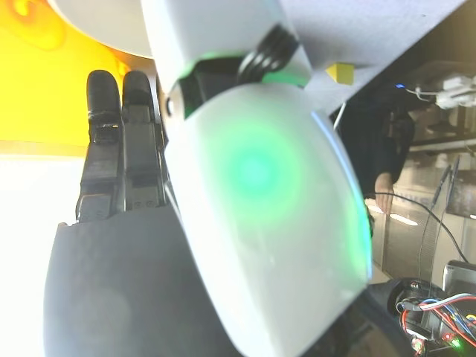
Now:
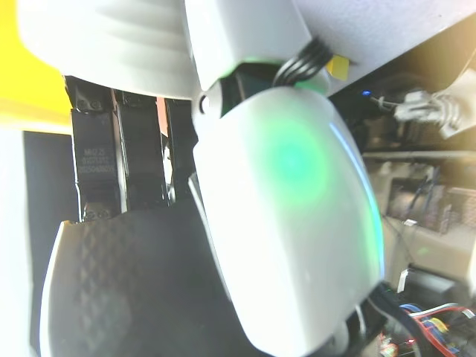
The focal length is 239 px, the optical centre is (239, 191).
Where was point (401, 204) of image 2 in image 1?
[462, 198]
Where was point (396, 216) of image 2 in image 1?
[457, 212]
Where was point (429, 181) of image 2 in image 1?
out of view
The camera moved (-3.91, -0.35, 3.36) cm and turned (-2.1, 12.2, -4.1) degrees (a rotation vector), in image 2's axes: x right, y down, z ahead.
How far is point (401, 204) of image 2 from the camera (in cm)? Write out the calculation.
Same point in image 1: (462, 198)
Lens distortion: too large to triangulate
Depth by eye ≈ 92.1 cm
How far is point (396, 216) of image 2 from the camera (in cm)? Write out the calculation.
Same point in image 1: (457, 212)
Lens distortion: too large to triangulate
Depth by eye ≈ 93.5 cm
